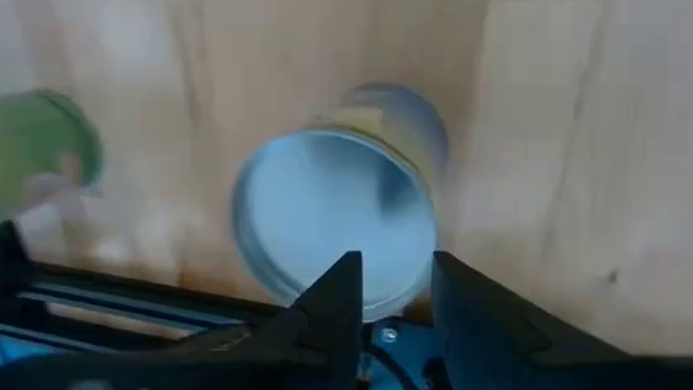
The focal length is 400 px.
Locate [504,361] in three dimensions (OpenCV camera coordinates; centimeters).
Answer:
(2.5, 2.6, 6.2)

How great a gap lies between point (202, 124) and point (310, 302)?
185 mm

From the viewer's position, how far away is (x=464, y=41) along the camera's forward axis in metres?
0.18

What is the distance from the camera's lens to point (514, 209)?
0.669 feet

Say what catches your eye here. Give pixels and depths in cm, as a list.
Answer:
- green-labelled can (30,150): 22.6 cm

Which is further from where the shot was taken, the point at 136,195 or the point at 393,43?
the point at 136,195

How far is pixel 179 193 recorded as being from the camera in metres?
0.25

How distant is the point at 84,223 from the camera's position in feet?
0.94

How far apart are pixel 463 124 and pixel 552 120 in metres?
0.04

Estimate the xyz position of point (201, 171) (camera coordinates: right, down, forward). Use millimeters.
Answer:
(-88, -14, 244)

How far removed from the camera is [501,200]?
20.4 cm

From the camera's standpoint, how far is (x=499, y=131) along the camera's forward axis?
0.628 ft

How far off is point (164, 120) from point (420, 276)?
0.18 m

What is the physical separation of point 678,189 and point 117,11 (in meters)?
0.30

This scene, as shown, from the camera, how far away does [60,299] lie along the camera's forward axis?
297 mm

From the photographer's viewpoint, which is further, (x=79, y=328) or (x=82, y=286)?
(x=79, y=328)

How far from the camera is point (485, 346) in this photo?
68mm

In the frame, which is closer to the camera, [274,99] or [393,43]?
[393,43]
